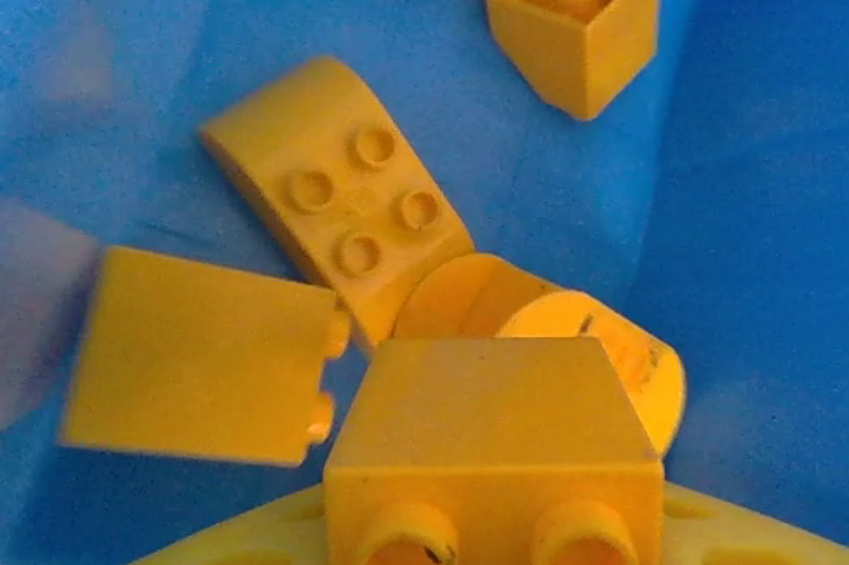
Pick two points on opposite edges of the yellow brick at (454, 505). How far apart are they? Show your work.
Real span ~ 3.0 cm
Endpoints: (326, 505), (663, 505)
Apparent span = 663 - 326 = 337 px
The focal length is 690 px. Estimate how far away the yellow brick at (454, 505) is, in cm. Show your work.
Distance = focal length * real span / apparent span = 690 * 3.0 / 337 = 6.1 cm
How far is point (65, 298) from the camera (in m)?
0.134
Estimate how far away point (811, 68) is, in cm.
16.7
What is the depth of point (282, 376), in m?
0.120
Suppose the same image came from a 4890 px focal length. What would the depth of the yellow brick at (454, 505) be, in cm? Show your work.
Distance = focal length * real span / apparent span = 4890 * 3.0 / 337 = 43.5 cm
